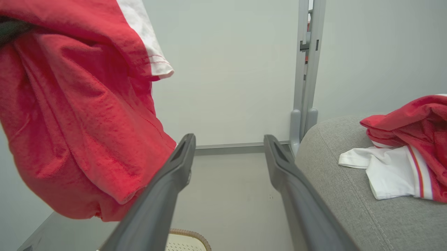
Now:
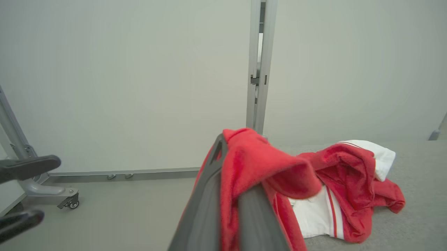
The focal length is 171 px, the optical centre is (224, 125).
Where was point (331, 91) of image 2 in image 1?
[397, 53]
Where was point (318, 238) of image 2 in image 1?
[399, 199]
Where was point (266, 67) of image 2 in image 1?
[317, 30]
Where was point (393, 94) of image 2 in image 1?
out of view
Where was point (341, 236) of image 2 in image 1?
[429, 196]
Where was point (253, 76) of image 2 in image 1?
[303, 42]
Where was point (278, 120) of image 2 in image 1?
[331, 91]
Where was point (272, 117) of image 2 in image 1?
[324, 88]
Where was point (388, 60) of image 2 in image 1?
out of view
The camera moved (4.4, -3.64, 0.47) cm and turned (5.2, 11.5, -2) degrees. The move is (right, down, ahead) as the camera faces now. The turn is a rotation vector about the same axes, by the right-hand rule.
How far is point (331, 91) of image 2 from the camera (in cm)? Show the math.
Match in image 1: (397, 53)
Lens distortion: too large to triangulate
Depth ≈ 65.9 cm
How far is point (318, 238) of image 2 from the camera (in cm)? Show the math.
Match in image 1: (399, 199)
Lens distortion: too large to triangulate
Depth ≈ 23.5 cm
